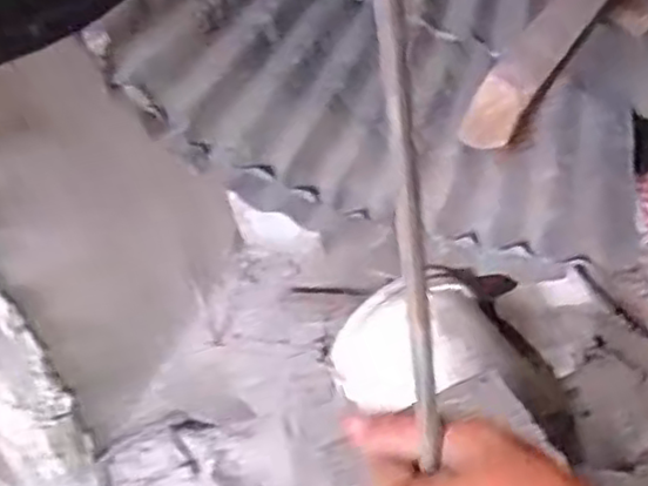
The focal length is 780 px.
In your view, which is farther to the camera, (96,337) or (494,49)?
(96,337)

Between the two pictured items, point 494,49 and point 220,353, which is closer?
point 494,49

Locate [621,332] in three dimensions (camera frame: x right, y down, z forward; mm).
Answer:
(628, 191, 1564)

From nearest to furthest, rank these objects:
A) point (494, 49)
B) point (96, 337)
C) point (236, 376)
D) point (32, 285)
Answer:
point (494, 49), point (32, 285), point (96, 337), point (236, 376)

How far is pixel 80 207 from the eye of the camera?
1469 millimetres

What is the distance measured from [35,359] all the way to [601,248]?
0.938 meters

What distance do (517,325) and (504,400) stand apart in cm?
88.8

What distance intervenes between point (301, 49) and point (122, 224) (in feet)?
1.794

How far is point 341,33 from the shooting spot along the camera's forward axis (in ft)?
4.054

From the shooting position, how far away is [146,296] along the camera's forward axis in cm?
164.0

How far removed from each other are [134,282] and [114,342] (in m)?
0.117

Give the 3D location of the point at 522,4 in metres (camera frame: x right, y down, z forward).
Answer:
(0.279, -0.335, 1.049)

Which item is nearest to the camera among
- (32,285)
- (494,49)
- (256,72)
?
(494,49)

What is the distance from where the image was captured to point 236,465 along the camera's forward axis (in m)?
1.525

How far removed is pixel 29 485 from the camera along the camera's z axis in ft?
4.946

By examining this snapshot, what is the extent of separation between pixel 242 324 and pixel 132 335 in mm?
257

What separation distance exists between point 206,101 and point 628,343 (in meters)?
0.962

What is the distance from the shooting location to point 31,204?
1.384 m

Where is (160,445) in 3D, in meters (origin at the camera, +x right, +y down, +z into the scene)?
(-0.296, 0.382, 1.576)

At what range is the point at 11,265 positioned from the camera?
4.466 feet

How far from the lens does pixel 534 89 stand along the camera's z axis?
23.50 inches

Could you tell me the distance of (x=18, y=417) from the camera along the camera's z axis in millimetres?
1401

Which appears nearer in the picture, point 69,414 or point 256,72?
point 256,72
